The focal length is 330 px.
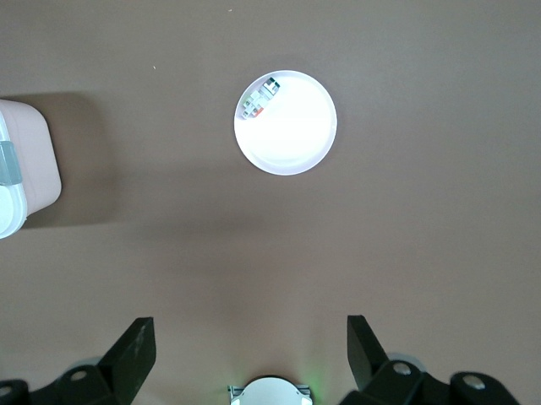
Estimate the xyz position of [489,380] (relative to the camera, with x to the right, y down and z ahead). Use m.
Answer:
(0.063, 0.051, 0.094)

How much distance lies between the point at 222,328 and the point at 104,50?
0.598 metres

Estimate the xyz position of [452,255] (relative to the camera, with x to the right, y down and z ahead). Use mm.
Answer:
(364, 104, 657)

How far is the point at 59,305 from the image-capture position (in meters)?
0.714

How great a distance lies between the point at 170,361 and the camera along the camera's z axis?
0.743 m

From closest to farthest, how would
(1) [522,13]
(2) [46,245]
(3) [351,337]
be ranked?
(3) [351,337], (1) [522,13], (2) [46,245]

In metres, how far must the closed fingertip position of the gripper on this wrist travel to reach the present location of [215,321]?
0.593

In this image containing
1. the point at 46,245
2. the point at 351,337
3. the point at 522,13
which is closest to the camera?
the point at 351,337

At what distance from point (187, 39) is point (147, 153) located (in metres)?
0.219

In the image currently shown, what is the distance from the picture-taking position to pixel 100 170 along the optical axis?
0.636 meters

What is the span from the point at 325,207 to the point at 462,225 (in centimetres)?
27.3

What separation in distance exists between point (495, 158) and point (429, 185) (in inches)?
5.04

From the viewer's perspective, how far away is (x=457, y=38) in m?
0.558

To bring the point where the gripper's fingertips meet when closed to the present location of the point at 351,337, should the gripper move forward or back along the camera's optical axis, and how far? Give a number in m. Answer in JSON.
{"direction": "back", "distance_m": 0.024}

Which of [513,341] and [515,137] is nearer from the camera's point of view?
[515,137]

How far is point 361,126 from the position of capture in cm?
60.0

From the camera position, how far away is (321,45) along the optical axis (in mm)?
568

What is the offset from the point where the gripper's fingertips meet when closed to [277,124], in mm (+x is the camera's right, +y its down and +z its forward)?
(21, -206, 439)

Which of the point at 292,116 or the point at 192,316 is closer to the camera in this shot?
the point at 292,116

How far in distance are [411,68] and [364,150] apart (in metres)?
0.161

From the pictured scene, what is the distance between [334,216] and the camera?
0.644 m

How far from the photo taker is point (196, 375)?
29.52 inches

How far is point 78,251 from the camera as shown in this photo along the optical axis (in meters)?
0.680

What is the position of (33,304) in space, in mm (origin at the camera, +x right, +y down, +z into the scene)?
(-527, 222, 714)

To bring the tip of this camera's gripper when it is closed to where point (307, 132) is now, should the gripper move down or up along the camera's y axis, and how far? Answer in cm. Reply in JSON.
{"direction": "up", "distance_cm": 19.2}

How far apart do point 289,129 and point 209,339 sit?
487mm

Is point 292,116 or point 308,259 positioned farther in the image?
point 308,259
